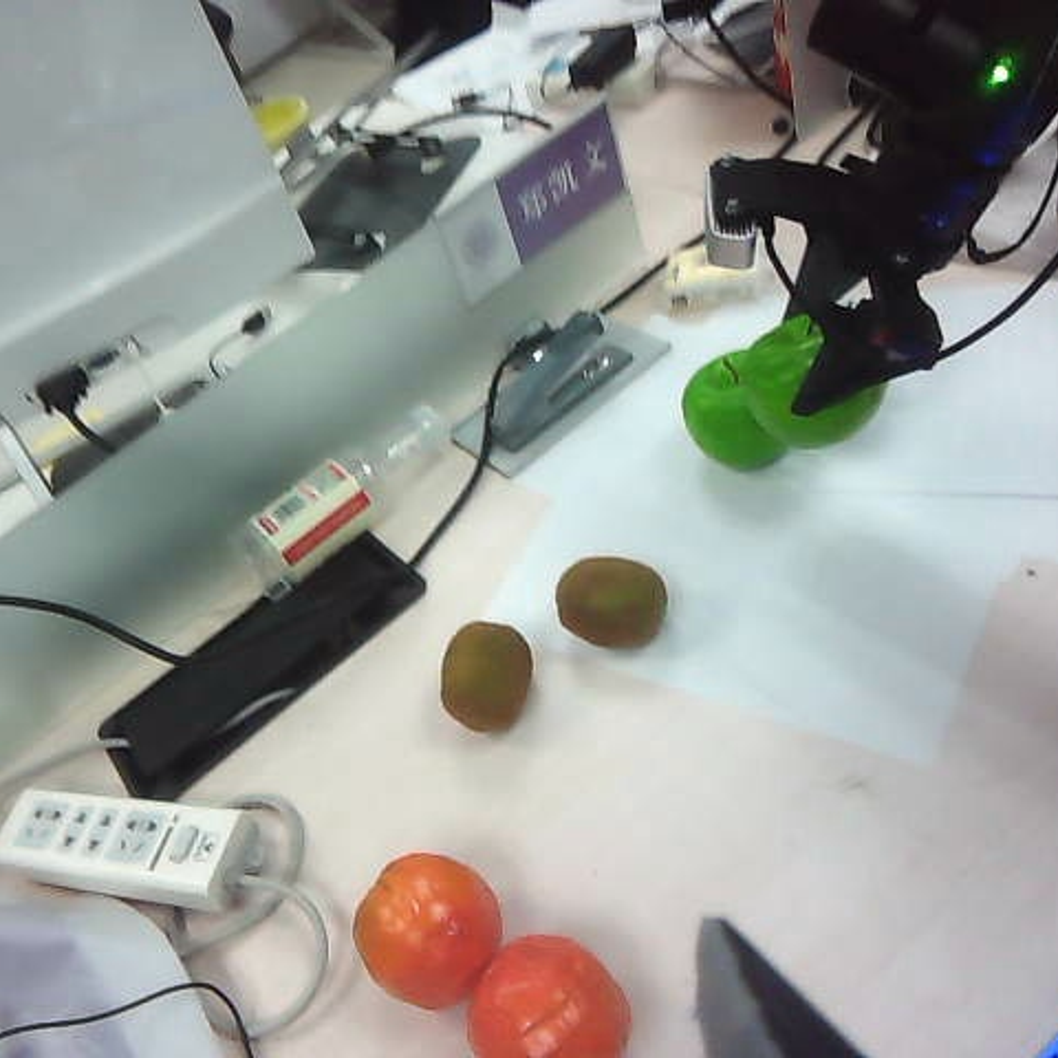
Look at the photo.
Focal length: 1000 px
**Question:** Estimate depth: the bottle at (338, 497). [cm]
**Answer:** 78.4 cm

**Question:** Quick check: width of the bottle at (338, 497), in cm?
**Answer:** 6.4 cm

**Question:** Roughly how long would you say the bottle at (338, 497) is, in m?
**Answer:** 0.193 m

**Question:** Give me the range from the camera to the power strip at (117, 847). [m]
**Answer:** 0.649 m

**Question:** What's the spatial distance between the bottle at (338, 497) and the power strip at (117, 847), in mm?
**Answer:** 299 mm

